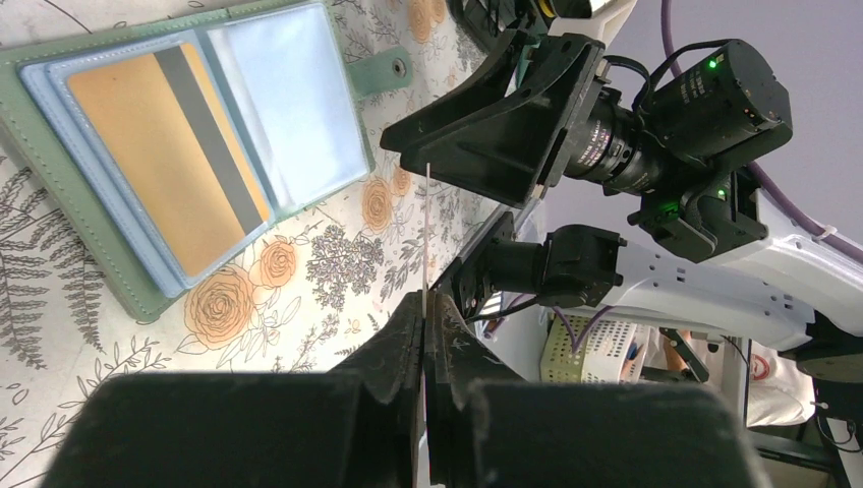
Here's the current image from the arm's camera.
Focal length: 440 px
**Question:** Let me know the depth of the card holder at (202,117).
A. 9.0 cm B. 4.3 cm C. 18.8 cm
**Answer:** C. 18.8 cm

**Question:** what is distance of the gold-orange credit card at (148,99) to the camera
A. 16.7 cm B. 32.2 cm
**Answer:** A. 16.7 cm

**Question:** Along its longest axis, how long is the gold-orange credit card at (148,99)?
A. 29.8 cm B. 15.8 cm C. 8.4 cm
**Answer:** C. 8.4 cm

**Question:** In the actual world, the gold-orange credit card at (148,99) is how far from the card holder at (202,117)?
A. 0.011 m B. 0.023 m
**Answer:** B. 0.023 m

